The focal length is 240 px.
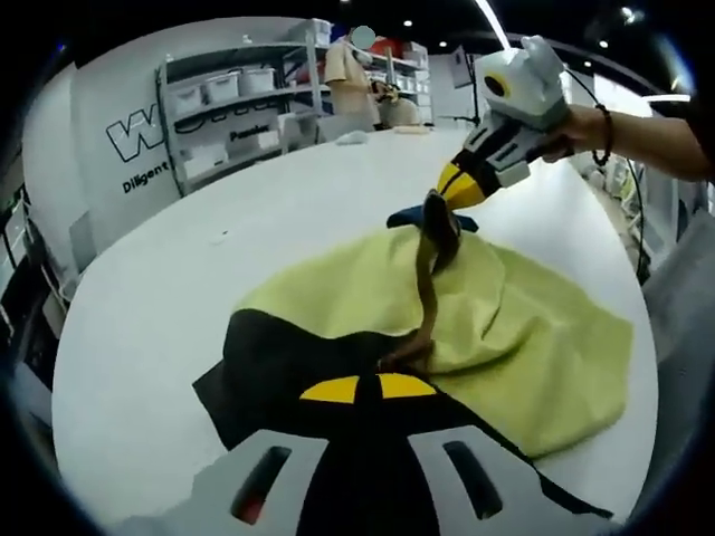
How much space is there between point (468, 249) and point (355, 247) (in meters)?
0.102

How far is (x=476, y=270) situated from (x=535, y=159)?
4.80 inches

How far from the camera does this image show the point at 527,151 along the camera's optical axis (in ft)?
0.497

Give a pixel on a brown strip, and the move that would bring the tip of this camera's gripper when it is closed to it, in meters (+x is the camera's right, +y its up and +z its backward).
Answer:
[425,293], offset (0.047, 0.033, -0.041)

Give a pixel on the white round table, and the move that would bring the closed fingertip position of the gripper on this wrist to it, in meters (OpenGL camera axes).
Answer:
[279,223], offset (-0.123, 0.117, -0.213)

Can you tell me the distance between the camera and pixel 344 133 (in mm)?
1239

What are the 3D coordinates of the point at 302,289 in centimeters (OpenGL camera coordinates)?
(-4.0, -1.4, -15.0)

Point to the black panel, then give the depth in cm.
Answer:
(279,359), 11.2 cm

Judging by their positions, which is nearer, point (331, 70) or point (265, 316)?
point (265, 316)

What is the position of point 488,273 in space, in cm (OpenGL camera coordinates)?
(10.9, -0.4, -18.6)

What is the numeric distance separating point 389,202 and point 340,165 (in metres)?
0.318

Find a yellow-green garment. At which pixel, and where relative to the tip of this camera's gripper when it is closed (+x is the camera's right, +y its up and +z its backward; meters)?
(525, 335), offset (0.104, 0.008, 0.005)

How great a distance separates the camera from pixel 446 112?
12.228ft

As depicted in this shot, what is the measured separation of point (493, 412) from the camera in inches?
4.06

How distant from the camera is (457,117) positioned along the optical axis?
1604 millimetres

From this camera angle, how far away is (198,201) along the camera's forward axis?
561mm

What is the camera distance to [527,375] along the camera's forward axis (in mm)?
104

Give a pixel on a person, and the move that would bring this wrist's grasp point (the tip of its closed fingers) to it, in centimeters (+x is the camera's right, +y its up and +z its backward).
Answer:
[358, 84], offset (-3.2, 122.6, -105.9)

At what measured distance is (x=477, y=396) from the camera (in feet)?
0.375

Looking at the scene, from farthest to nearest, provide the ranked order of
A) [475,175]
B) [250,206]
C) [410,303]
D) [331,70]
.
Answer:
[331,70] > [250,206] > [475,175] > [410,303]

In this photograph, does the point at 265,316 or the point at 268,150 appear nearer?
the point at 265,316
